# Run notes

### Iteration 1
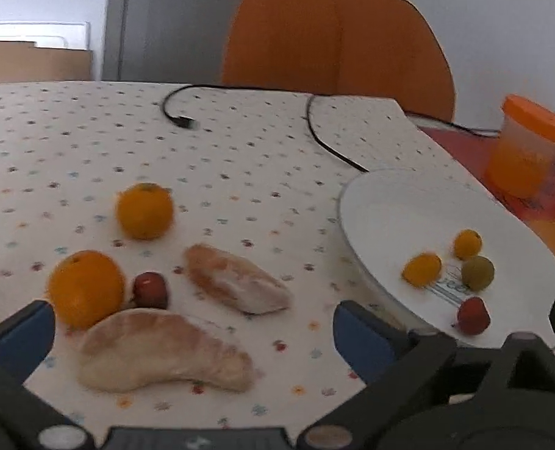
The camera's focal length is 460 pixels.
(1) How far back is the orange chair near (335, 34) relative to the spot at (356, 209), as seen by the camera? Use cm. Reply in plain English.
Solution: The camera's distance to the orange chair near (335, 34) is greater than its distance to the spot at (356, 209) by 45.3 centimetres.
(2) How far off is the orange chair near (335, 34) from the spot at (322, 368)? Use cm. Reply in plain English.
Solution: The straight-line distance between the spot at (322, 368) and the orange chair near (335, 34) is 69.6 centimetres.

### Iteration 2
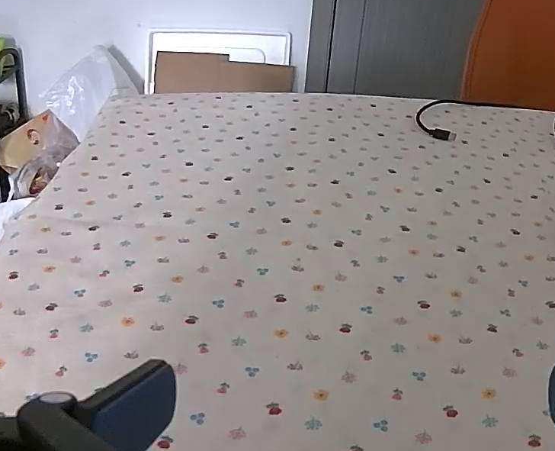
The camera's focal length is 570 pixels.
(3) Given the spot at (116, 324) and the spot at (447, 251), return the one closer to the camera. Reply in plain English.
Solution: Of the spot at (116, 324) and the spot at (447, 251), the shallower in depth is the spot at (116, 324).
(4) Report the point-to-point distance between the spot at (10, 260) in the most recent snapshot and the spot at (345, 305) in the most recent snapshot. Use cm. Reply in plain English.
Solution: The actual distance between the spot at (10, 260) in the most recent snapshot and the spot at (345, 305) in the most recent snapshot is close to 23.0 centimetres.
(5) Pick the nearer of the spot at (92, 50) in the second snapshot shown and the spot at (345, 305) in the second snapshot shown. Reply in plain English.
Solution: When the spot at (92, 50) in the second snapshot shown and the spot at (345, 305) in the second snapshot shown are compared by distance to the camera, the closer is the spot at (345, 305) in the second snapshot shown.
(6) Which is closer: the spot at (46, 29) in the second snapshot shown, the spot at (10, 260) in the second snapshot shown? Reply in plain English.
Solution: Weighing the spot at (46, 29) in the second snapshot shown against the spot at (10, 260) in the second snapshot shown for camera distance, the nearer is the spot at (10, 260) in the second snapshot shown.
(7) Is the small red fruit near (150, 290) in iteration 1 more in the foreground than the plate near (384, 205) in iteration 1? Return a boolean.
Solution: True
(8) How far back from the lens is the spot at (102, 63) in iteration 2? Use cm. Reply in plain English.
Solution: The scene depth at the spot at (102, 63) in iteration 2 is 162.7 centimetres.
